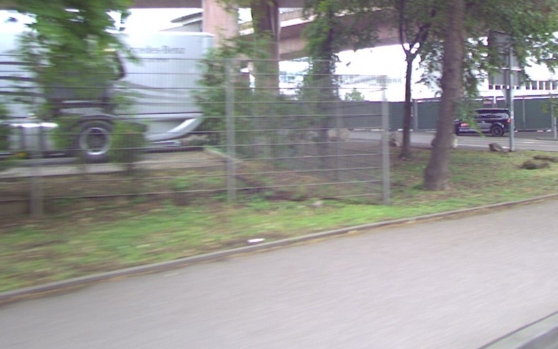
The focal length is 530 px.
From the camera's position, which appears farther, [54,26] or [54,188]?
[54,188]

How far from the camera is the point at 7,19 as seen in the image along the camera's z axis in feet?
16.7

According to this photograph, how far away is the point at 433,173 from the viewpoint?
11.1m

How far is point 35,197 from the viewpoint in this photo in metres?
7.24

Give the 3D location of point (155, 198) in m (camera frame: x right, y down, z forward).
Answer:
(-1.67, 0.30, 7.55)

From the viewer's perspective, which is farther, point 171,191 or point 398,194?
point 398,194

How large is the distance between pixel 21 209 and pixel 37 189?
30 cm

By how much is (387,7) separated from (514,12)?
521cm

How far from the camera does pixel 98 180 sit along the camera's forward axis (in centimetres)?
782

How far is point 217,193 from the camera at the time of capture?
7704 millimetres

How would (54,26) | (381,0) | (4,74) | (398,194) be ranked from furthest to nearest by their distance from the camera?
(381,0) > (398,194) > (4,74) > (54,26)

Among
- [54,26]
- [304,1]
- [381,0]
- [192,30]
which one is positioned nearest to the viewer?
[54,26]

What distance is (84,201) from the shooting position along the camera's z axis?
7394 mm

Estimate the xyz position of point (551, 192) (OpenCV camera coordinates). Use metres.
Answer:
(4.71, 0.31, 8.92)

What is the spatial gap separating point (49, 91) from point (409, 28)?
45.5 ft

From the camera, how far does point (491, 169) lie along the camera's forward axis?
1379 cm

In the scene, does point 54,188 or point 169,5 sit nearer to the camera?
point 54,188

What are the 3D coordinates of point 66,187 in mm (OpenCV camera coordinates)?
(-2787, 140, 7421)

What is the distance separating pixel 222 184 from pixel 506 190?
5.17 meters

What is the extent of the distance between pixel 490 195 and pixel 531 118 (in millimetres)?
30828

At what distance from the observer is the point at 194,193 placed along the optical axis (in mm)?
7710

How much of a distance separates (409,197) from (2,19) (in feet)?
21.8

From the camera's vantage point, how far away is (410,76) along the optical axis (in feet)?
57.3
